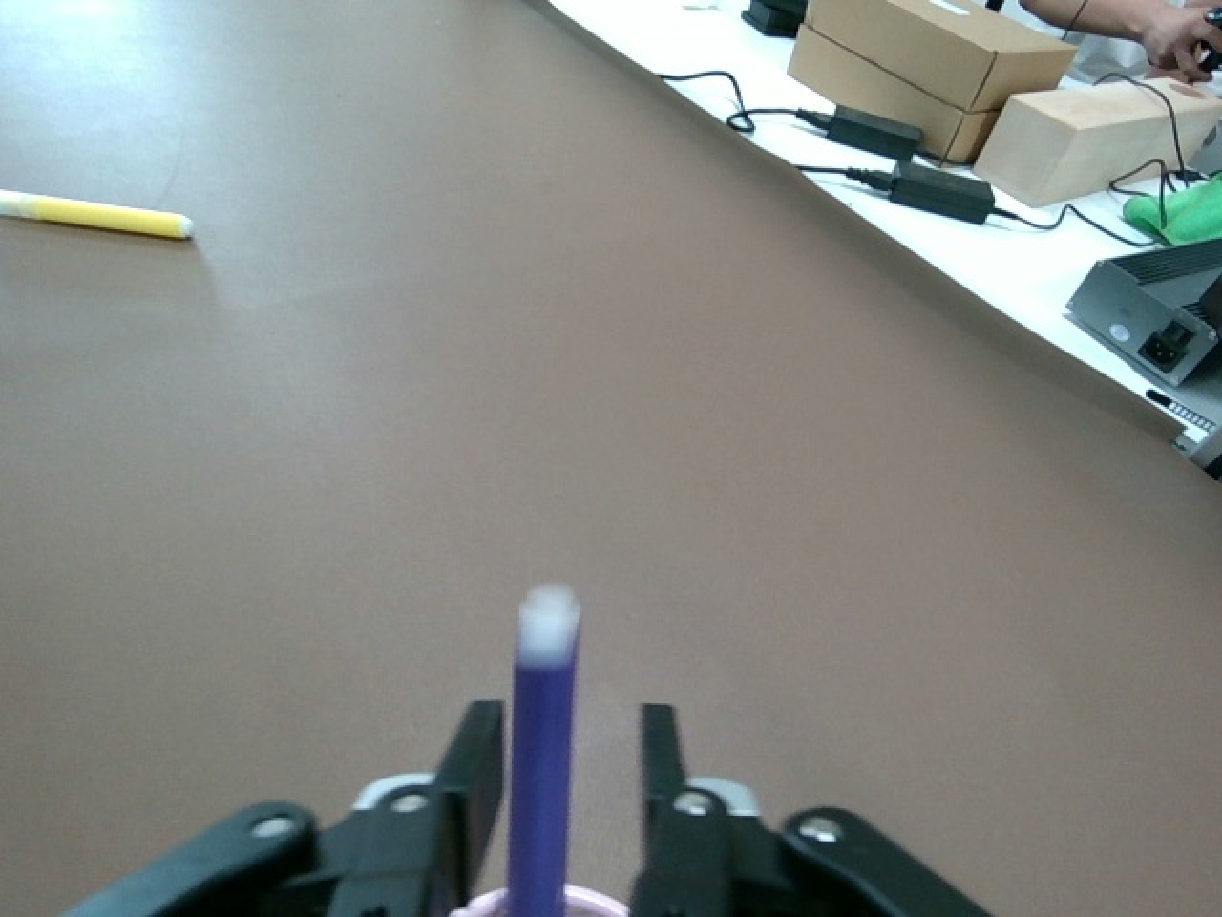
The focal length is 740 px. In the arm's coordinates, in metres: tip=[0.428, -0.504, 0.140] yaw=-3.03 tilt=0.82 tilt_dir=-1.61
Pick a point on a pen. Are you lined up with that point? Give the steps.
Pen: at (545, 663)
Spot straight below the gripper: (570, 746)
Gap right in the image ≈ -0.008 m
Gap up in the image ≈ -0.003 m
Image right, in the arm's axes = (cos(yaw), sin(yaw)) = (cos(-3.03), sin(-3.03)) = (-0.994, -0.111)
Image up, in the arm's axes = (-sin(yaw), cos(yaw)) = (0.111, -0.994)
Move = gap right · image right + gap up · image up = -0.008 · (-0.994, -0.111) + (-0.003) · (0.111, -0.994) = (0.008, 0.004) m
Goal = tip + move = (0.428, -0.504) + (0.008, 0.004) = (0.436, -0.500) m
Length of the move = √(0.008² + 0.004²) = 0.009 m
Lined up (within 0.02 m)? 0.009 < 0.02, so yes
